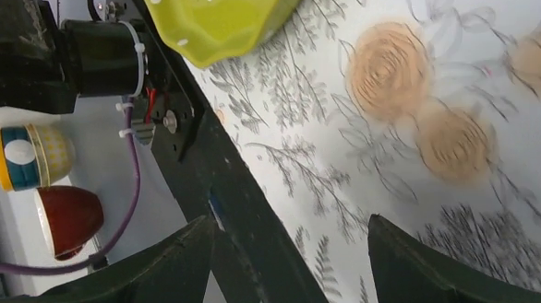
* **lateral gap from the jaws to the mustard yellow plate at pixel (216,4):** Left 4.6 centimetres.
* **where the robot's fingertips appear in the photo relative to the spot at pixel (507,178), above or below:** Below.
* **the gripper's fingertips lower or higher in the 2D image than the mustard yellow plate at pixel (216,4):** Lower.
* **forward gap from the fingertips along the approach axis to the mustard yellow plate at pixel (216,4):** 13.7 centimetres.
